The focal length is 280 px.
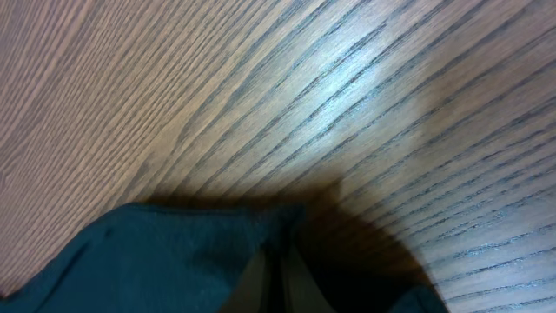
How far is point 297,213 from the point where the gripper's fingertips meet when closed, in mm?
51

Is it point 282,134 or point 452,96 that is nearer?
point 452,96

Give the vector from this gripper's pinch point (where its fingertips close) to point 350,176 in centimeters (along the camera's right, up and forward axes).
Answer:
(3.5, 2.5, 3.5)

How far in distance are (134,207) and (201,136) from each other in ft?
0.260

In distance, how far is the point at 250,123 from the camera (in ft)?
0.468

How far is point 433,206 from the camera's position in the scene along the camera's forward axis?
11.9cm

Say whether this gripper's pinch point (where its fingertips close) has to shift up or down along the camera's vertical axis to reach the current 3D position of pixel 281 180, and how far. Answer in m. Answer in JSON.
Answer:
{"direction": "up", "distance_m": 0.022}

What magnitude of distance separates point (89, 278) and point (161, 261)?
0.094 m

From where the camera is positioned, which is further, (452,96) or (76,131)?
(76,131)

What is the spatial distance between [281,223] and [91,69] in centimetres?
15.2

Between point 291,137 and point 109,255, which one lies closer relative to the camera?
point 291,137

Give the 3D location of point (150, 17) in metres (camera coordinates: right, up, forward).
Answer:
(-0.067, 0.074, 0.150)

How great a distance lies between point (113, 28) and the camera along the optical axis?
0.161 meters

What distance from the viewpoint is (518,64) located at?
0.319ft

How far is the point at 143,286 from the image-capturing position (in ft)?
0.676

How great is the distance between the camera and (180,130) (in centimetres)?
16.1

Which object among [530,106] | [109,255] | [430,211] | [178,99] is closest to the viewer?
[530,106]

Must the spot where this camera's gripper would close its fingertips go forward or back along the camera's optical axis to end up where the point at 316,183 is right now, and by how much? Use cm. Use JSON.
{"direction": "forward", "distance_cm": 4.2}

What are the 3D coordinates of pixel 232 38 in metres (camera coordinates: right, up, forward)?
(-0.021, 0.056, 0.135)

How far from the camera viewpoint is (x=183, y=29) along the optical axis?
0.473ft

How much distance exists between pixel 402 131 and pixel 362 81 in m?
0.027

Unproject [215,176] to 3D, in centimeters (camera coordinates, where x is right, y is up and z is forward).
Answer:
(-3.4, -1.2, 16.0)

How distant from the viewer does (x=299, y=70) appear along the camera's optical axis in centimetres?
12.7

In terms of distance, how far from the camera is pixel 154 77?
0.521 ft

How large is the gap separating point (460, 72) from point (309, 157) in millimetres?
69

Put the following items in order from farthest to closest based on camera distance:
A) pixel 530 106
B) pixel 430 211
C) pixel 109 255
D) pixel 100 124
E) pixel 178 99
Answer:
pixel 109 255
pixel 100 124
pixel 178 99
pixel 430 211
pixel 530 106

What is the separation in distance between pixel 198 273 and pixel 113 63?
140 millimetres
